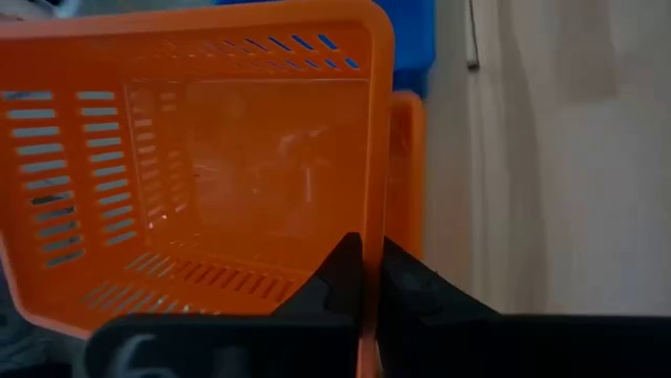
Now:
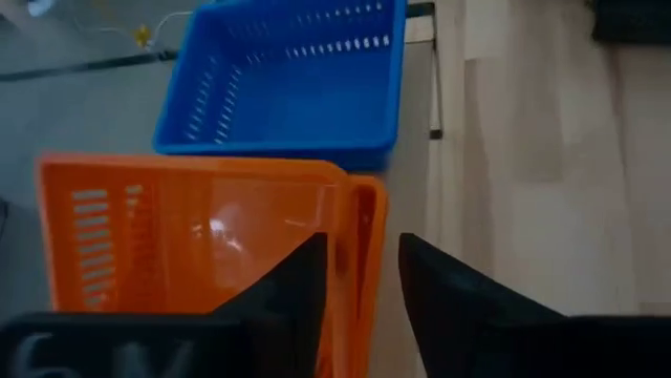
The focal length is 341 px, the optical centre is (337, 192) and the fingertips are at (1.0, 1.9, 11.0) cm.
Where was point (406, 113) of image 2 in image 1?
[440, 43]
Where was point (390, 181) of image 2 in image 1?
[429, 107]
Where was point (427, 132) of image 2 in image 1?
[465, 63]
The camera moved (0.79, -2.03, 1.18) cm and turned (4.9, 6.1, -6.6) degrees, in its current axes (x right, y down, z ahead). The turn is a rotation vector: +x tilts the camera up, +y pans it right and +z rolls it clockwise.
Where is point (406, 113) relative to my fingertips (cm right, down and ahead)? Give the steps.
Match in image 1: (440, 43)
Lens distortion: small, but the point shifts too little to triangulate reliably
Depth by eye ≈ 23.0 cm
Right of the camera = (x − centre x) × depth / focal length = (406 − 337) × 23.0 / 341 = 4.7 cm
Down from the camera = (y − centre y) × depth / focal length = (113 − 192) × 23.0 / 341 = -5.3 cm
From the fingertips = (right, down, depth) − fingertips = (4.7, -5.3, 23.0) − (1.0, 1.9, 11.0) = (3.7, -7.2, 12.0) cm
Would the fingertips close on that exact spot? no
